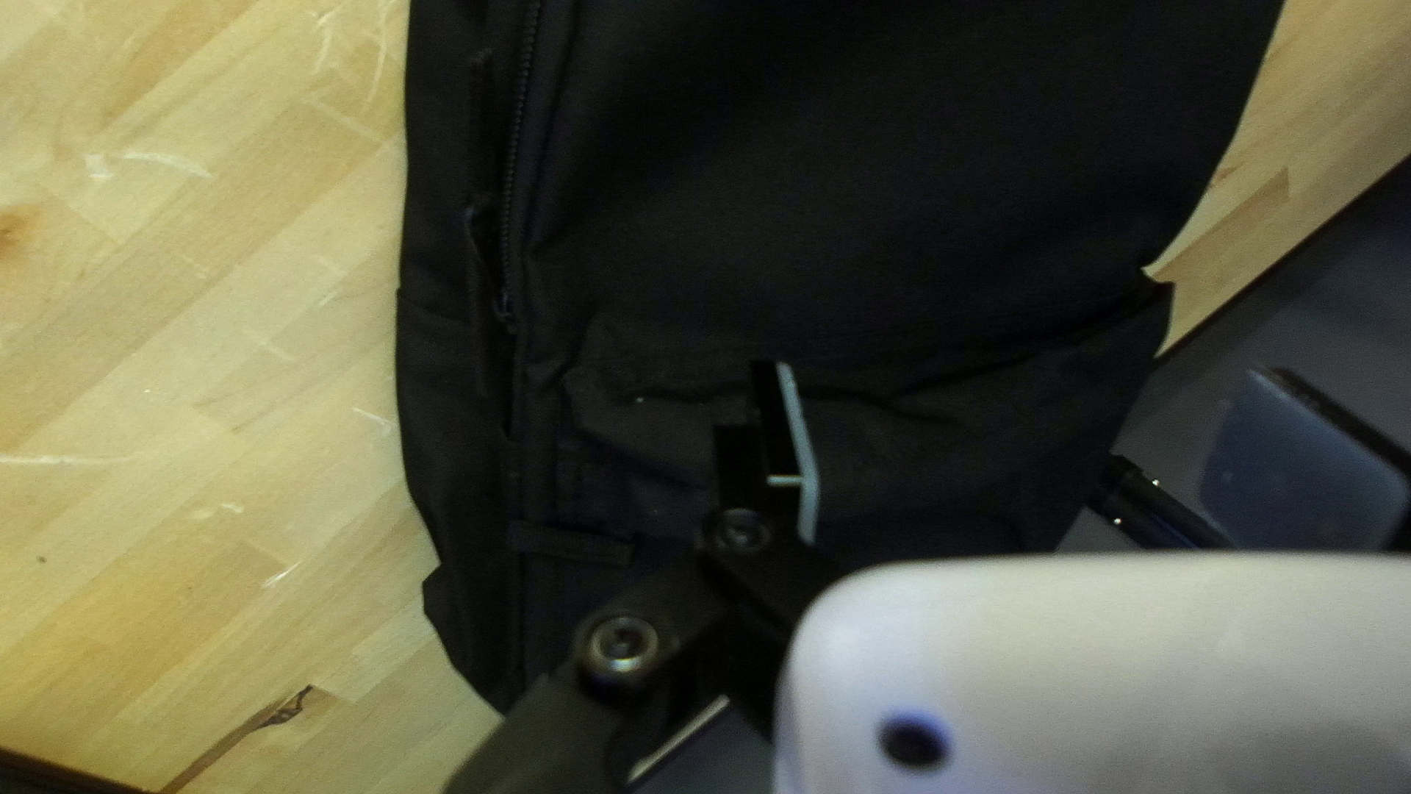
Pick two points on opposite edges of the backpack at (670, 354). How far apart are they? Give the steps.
True span ~ 31.9 cm
Opposite edges: (397, 354), (1153, 354)
Span in the image = 1153 - 397 = 756 px
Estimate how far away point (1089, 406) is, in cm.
32.4
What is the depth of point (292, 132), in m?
0.272
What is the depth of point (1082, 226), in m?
0.296
